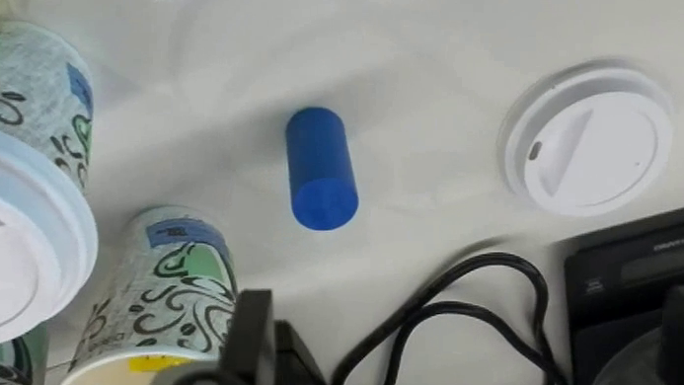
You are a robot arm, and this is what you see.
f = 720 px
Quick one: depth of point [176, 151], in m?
Roughly 0.36 metres.
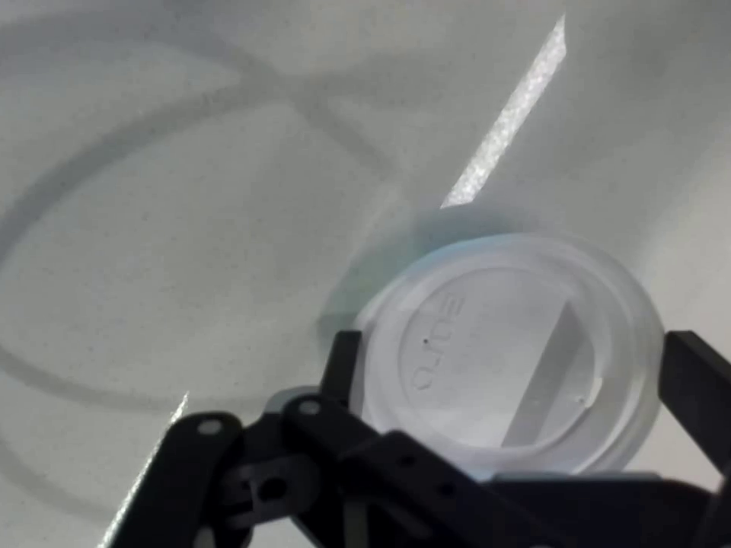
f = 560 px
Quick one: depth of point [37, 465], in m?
Roughly 0.17 metres.
